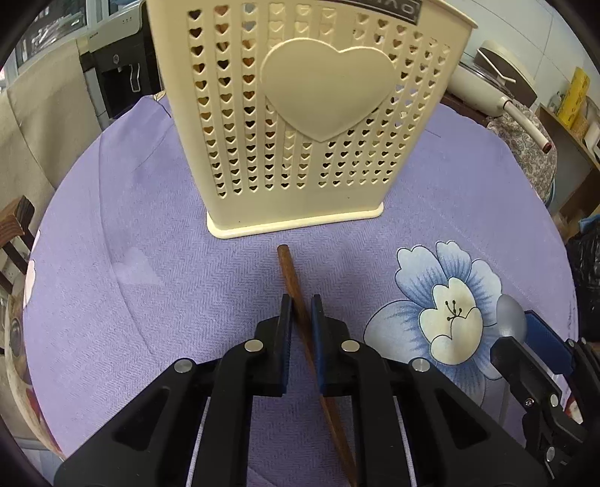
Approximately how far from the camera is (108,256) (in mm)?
129

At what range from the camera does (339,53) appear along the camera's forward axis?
63mm

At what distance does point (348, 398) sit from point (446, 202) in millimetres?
193

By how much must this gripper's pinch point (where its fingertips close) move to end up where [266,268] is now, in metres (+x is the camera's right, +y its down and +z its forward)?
(-0.021, -0.019, 0.009)

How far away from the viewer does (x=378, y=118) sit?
0.313 feet

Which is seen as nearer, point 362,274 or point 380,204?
point 362,274

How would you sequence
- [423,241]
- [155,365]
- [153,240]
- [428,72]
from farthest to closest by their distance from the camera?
[423,241] → [153,240] → [155,365] → [428,72]

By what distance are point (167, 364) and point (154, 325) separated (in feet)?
0.08

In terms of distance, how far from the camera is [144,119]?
0.23 m

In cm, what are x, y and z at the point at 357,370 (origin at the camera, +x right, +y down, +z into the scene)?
(1.8, 4.1, 6.4)

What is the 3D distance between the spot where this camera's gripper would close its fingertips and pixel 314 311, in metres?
0.03

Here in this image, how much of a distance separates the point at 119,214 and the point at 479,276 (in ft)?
1.01

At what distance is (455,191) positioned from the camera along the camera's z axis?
20.3 centimetres

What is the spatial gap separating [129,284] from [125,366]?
0.06 meters

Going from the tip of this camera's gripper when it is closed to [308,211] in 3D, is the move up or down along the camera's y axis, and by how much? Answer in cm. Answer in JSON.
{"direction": "up", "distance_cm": 5.5}

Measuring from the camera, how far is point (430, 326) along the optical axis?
0.13m

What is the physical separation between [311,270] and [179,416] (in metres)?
0.11

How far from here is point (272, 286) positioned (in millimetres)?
134

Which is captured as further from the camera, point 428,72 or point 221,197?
point 221,197

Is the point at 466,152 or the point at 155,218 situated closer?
the point at 155,218

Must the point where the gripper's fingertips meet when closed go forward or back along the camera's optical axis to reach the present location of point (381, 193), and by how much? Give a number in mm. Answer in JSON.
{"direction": "forward", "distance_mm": 21}

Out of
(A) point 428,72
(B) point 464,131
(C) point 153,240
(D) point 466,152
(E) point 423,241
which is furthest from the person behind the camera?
(B) point 464,131

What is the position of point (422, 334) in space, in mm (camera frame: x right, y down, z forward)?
(78, 59, 124)

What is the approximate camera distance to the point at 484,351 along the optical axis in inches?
4.52

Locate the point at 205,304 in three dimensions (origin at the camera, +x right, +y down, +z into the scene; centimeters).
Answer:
(-5.5, 3.6, 12.3)

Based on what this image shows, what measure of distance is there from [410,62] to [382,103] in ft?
0.08

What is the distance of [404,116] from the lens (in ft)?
0.31
